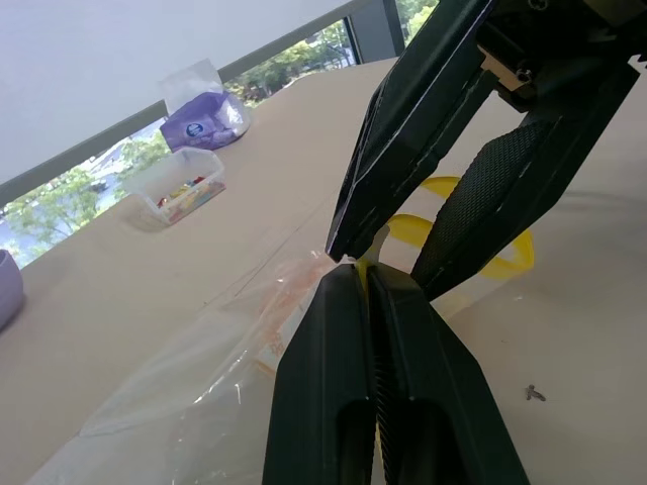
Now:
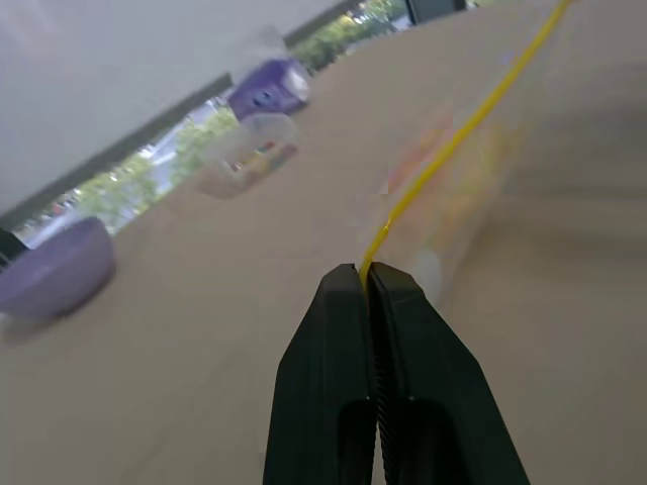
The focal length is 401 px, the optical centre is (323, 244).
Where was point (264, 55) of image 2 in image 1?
[198, 87]
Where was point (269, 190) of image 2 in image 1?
[191, 228]
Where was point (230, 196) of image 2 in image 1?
[153, 231]
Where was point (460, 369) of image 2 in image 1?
on the gripper
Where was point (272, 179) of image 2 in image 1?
[196, 216]
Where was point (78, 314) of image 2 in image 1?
out of view
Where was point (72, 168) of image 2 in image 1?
out of view
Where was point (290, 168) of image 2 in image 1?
[215, 205]
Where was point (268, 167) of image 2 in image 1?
[193, 203]
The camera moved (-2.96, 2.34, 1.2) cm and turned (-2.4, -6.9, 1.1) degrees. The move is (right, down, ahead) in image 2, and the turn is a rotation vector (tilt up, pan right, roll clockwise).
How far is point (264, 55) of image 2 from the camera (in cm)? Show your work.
Same point in image 1: (198, 87)
Lens distortion: small
Corrected for the turn = (198, 87) rotated by (2.4, 6.9, -1.1) degrees = (245, 74)
Shift in x = 245 − 264 = -19 px
Pixels from centre = 245 − 323 = -78 px
Depth = (focal length × move right − pixels from centre × move ahead) ÷ shift = (401 × (-2.96) − (-78) × 1.2) ÷ (-19) = (-1186.96 − (-93.6)) ÷ (-19) = -1093.36 ÷ (-19) = 57.5 cm
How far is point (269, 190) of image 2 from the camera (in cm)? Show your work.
Same point in image 1: (191, 228)
Lens distortion: small
Corrected for the turn = (191, 228) rotated by (2.4, 6.9, -1.1) degrees = (242, 214)
Shift in x = 242 − 269 = -27 px
Pixels from centre = 242 − 323 = -81 px
Depth = (focal length × move right − pixels from centre × move ahead) ÷ shift = (401 × (-2.96) − (-81) × 1.2) ÷ (-27) = (-1186.96 − (-97.2)) ÷ (-27) = -1089.76 ÷ (-27) = 40.4 cm
